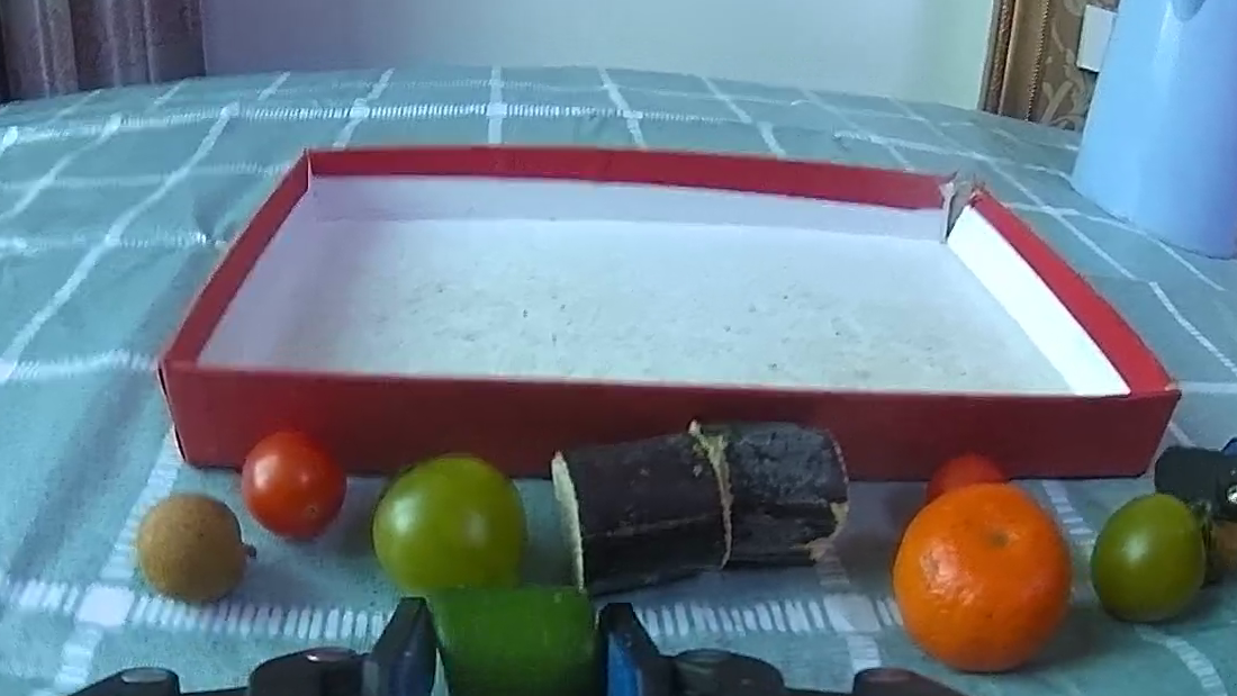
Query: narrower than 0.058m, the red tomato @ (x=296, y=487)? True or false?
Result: true
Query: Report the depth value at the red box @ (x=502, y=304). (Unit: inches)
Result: approx. 12.2in
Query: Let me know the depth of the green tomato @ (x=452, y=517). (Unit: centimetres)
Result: approx. 17.9cm
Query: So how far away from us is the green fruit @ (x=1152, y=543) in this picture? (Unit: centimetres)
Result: approx. 16.3cm
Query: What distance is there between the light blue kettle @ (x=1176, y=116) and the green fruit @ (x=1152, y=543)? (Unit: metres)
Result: approx. 0.464m
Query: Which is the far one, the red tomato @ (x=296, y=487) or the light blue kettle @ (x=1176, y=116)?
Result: the light blue kettle
